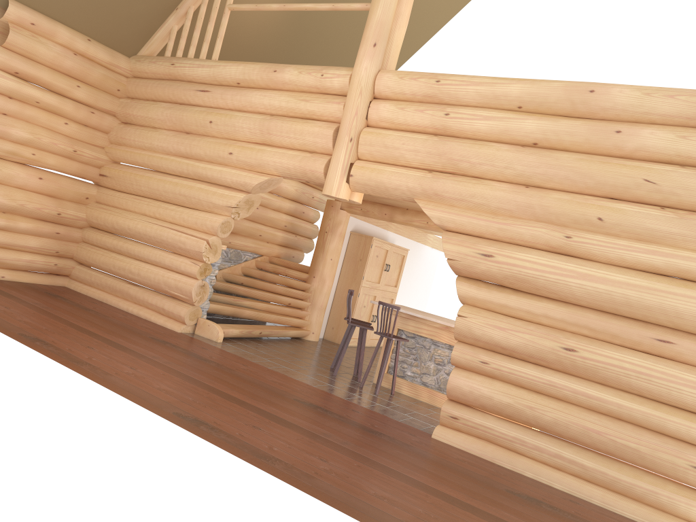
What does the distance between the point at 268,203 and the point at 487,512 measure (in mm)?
8556

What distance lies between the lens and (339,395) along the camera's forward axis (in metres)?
8.11

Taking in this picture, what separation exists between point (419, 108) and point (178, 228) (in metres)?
4.48

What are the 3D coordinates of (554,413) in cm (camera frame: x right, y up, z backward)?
(224, -166, -655)

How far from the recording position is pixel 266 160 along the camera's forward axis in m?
9.14

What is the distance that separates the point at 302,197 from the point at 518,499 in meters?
8.84

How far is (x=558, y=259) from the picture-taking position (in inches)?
268

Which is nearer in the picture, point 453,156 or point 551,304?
point 551,304

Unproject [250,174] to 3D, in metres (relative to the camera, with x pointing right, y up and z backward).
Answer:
(-1.51, 1.34, -9.33)

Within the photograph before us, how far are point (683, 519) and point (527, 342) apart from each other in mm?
2242

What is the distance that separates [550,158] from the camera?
6.99 metres

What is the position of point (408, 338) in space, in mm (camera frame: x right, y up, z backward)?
(955, -1221, -9460)

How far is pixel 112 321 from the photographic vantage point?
29.8 ft

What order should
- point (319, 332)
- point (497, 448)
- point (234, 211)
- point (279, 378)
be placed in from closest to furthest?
point (497, 448) < point (279, 378) < point (234, 211) < point (319, 332)

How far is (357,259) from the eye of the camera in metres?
12.9

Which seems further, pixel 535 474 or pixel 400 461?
pixel 535 474

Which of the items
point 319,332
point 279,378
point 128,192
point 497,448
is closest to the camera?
point 497,448

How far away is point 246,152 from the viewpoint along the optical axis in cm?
936

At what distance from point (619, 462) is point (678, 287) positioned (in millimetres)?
1914

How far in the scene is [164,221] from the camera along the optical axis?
403 inches

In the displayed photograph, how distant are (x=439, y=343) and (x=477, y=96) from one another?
3687 millimetres

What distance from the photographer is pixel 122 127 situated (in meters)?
11.0

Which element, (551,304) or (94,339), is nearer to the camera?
(551,304)
